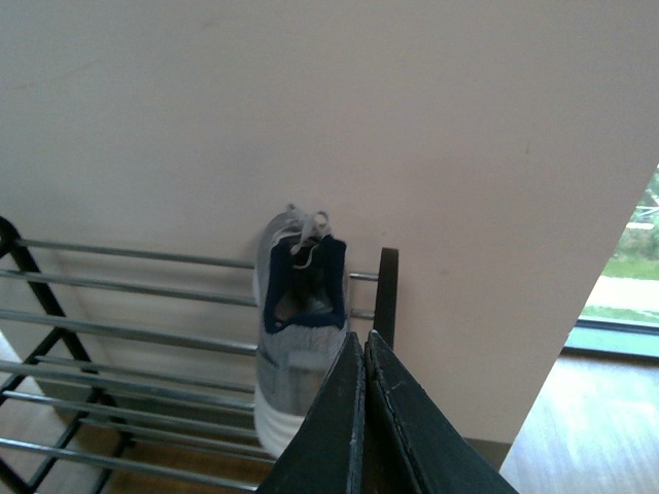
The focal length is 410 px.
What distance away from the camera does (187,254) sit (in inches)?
20.75

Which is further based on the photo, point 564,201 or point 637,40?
point 564,201

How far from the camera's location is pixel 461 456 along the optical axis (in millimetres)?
62

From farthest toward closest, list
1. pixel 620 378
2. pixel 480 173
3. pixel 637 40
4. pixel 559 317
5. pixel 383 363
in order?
pixel 620 378 > pixel 559 317 > pixel 480 173 > pixel 637 40 > pixel 383 363

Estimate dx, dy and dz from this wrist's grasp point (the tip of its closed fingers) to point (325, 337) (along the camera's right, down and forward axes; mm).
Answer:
(-10, 27, 137)

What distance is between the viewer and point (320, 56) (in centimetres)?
37.3

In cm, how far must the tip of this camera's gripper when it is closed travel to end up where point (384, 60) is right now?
33.4

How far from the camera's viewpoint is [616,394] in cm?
95.9

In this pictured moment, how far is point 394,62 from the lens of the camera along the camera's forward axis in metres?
0.368

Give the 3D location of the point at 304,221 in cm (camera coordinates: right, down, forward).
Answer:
(-2.2, -2.6, 36.1)

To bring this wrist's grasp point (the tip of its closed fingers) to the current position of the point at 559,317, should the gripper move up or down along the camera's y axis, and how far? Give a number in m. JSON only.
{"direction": "down", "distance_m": 0.062}

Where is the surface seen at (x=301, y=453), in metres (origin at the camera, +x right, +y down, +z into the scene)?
(-0.004, 0.031, 0.062)

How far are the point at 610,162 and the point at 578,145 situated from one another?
0.126ft

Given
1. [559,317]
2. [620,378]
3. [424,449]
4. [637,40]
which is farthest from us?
[620,378]

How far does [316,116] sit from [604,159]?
285 mm

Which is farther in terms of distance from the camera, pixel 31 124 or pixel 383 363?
pixel 31 124

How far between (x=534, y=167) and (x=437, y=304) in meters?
0.206

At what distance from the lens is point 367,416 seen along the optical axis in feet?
0.285

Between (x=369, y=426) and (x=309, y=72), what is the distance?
0.360 m

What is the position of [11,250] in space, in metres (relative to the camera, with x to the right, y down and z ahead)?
(-0.402, -0.002, 0.514)

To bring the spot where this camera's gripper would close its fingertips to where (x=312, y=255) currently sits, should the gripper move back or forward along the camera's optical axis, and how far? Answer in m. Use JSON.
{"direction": "forward", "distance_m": 0.239}

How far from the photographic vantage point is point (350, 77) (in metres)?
0.380

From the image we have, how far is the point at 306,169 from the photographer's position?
1.441ft

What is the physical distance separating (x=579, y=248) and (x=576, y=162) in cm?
11.1

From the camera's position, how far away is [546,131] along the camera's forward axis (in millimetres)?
388

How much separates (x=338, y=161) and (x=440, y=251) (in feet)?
0.532

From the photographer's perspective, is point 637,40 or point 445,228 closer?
point 637,40
